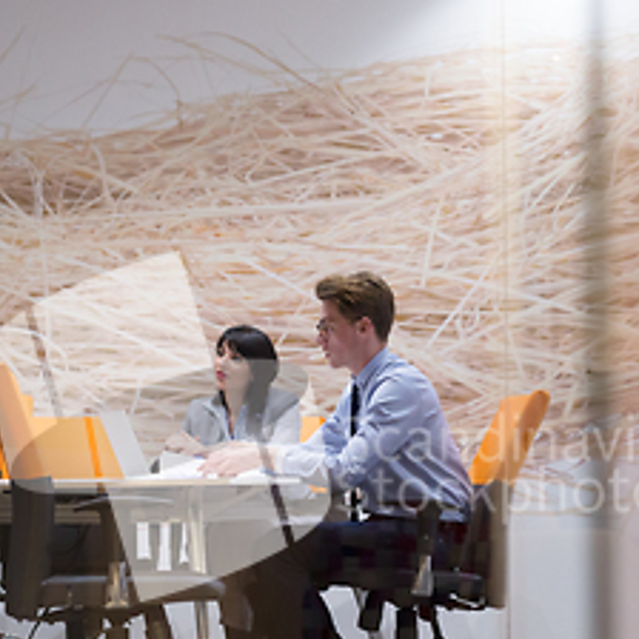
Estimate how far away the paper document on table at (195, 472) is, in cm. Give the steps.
Edges: (153, 474), (270, 479)
Real size ~ 30.7 cm
Size in pixels = sqrt((270 - 153)**2 + (479 - 474)**2) = 117 px
Focal length ~ 1160 px
Distance from the camera = focal length * real size / size in pixels = 1160 * 30.7 / 117 = 304.4 cm
